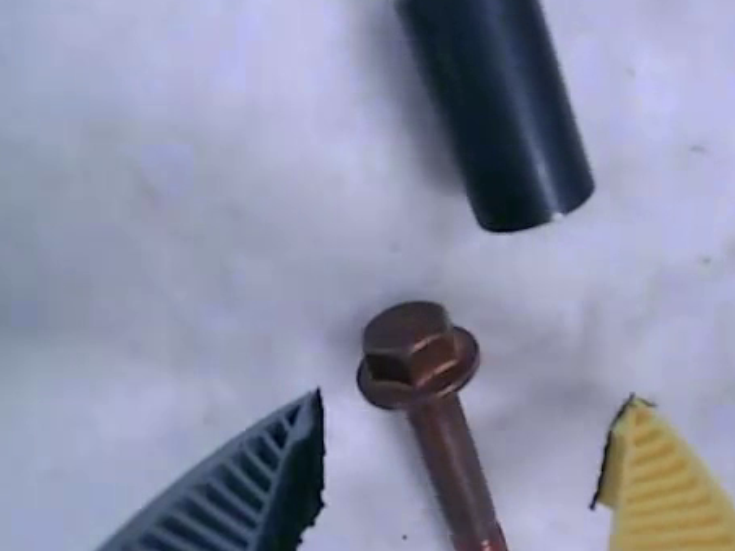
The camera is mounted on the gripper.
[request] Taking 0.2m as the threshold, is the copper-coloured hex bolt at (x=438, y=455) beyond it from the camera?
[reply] no
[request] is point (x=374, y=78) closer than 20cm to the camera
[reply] yes
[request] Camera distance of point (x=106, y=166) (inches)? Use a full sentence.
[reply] The camera sees point (x=106, y=166) at a depth of 4.7in.
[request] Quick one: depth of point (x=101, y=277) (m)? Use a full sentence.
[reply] The range from the camera to point (x=101, y=277) is 0.126m.
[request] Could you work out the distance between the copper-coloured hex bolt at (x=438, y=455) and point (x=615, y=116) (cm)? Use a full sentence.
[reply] The direct distance between the copper-coloured hex bolt at (x=438, y=455) and point (x=615, y=116) works out to 6.3cm.
